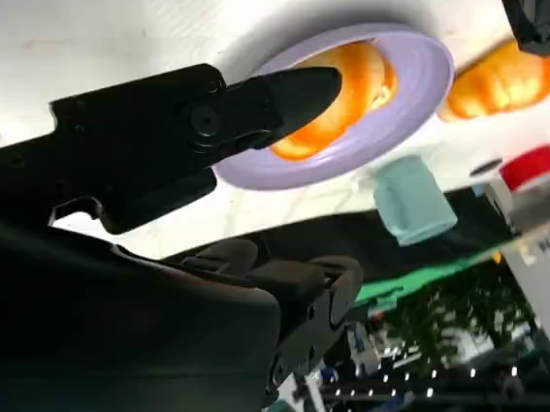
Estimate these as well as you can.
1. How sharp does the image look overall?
Somewhat soft and blurry.
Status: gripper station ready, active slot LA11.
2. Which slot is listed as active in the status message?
Slot LA11.
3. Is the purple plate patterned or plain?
The plate looks plain, in a solid light purple.
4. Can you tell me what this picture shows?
A black robotic gripper reaches over a purple plate holding a golden-brown bread-like item, with a similar item and a pale teal mug nearby on a white surface.
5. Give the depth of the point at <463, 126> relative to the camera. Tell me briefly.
Approximately 45.3cm.
